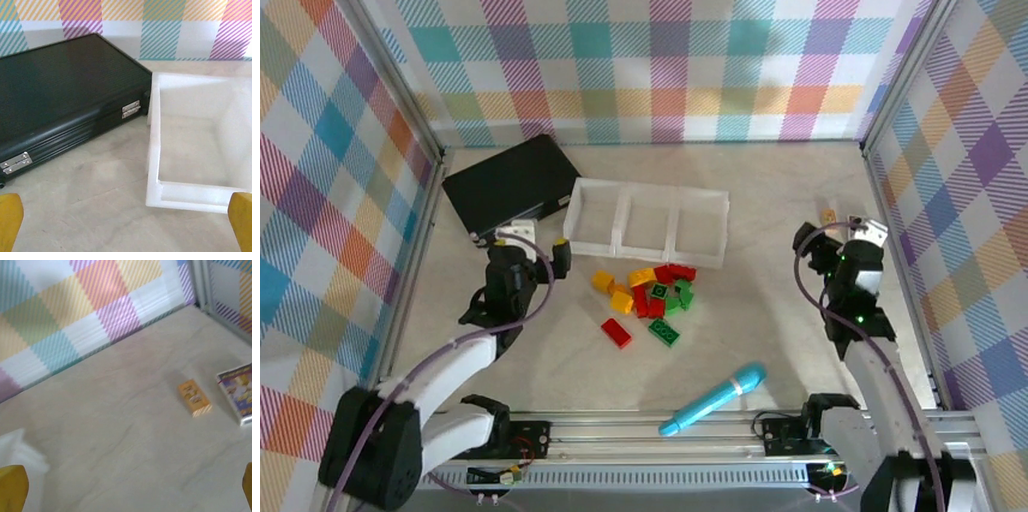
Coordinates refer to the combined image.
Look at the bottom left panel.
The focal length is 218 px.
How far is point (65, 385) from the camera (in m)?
0.492
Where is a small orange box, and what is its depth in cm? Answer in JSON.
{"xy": [195, 397], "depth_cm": 32.8}
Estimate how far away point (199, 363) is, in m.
0.388
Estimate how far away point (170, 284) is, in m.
0.516
